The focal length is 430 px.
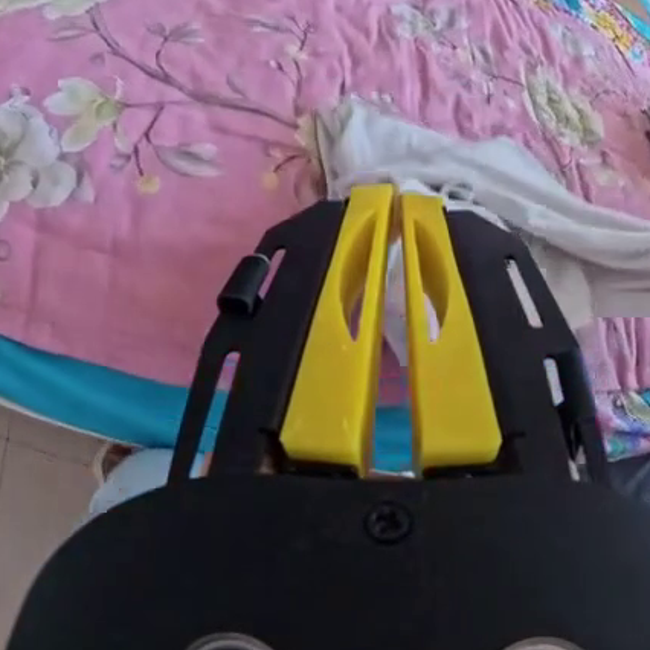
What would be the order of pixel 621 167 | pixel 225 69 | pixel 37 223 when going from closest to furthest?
pixel 37 223
pixel 225 69
pixel 621 167

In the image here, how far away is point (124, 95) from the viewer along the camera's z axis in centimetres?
34.5

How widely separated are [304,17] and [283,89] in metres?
0.154

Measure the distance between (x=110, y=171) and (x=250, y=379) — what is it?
0.328m

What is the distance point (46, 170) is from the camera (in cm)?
30.8

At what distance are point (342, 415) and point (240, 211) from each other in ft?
1.037

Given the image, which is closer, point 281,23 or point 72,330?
point 72,330

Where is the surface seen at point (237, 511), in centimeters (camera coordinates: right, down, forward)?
(-1.3, 2.7, 6.0)

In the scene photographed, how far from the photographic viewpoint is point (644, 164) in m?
0.608

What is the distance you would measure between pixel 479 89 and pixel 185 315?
0.517 meters

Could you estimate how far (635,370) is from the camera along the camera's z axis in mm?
445

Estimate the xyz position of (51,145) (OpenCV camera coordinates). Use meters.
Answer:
(-0.241, -0.131, 0.312)

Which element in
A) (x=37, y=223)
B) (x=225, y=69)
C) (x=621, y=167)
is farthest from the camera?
(x=621, y=167)

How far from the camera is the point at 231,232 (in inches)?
13.91

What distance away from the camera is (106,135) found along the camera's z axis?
333 millimetres

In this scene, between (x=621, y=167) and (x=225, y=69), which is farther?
(x=621, y=167)

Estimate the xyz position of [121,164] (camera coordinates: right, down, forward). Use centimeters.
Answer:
(-17.9, -12.4, 33.4)

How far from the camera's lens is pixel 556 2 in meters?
0.781

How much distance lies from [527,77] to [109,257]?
68.4cm

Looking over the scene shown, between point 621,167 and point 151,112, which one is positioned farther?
point 621,167

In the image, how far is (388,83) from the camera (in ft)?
1.534

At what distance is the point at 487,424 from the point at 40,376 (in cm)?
35.3

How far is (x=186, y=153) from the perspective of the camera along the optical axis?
1.171 ft
